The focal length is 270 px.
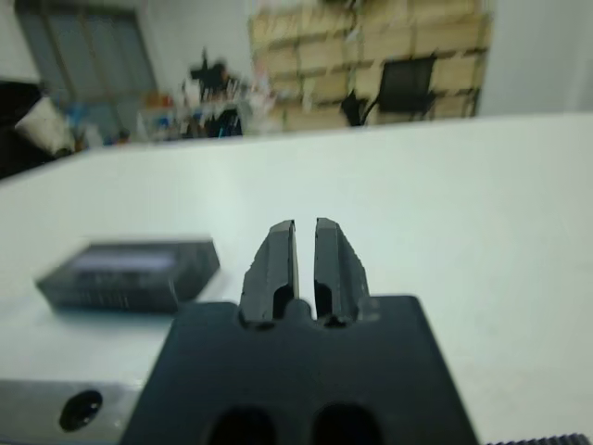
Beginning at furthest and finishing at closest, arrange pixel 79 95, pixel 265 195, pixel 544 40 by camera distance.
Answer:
pixel 79 95 > pixel 544 40 > pixel 265 195

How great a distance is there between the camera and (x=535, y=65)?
196.1cm

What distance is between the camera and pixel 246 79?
3668 mm

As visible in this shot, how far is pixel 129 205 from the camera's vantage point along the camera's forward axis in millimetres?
372

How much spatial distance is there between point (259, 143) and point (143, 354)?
0.564 metres

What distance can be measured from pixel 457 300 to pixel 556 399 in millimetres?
60

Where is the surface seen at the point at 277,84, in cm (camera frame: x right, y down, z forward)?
(-28.3, -151.2, 271.3)

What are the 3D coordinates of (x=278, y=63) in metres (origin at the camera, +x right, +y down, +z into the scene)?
(-0.266, -1.667, 2.624)

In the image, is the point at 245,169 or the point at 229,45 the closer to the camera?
the point at 245,169

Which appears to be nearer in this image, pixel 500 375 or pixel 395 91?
pixel 500 375

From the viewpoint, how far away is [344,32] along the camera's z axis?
2328mm

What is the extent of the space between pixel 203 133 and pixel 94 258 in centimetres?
401.0

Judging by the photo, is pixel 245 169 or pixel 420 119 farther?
pixel 420 119

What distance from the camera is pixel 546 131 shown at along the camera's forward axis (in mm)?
442

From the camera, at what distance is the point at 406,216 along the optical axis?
25.2 cm

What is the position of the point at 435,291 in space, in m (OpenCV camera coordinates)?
(0.079, 0.033, 0.167)

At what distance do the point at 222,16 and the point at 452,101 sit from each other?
3000 mm

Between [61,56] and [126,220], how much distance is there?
15.160 ft

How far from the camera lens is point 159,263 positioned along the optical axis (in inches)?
7.19

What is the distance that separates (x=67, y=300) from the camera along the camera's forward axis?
0.620ft

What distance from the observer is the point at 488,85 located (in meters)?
2.133

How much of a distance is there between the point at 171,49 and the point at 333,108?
300.2 centimetres

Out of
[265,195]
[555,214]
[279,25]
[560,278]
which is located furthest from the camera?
[279,25]
